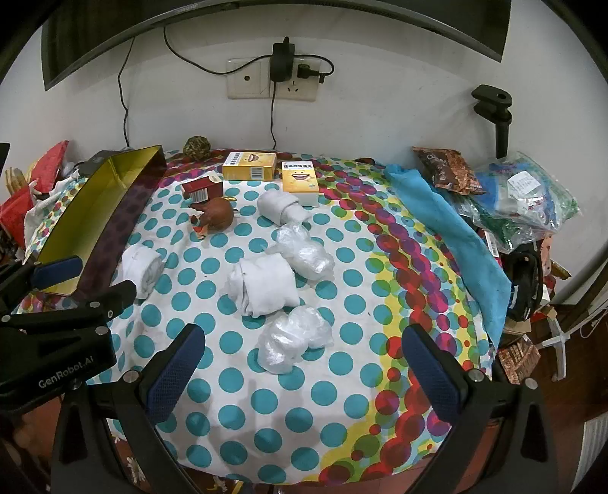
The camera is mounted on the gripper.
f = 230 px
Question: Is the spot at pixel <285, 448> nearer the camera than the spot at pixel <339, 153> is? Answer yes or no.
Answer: yes

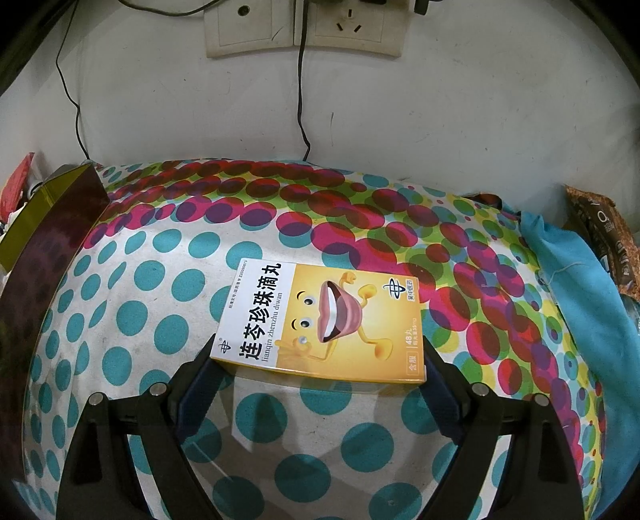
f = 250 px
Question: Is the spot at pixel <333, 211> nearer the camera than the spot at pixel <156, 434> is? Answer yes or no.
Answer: no

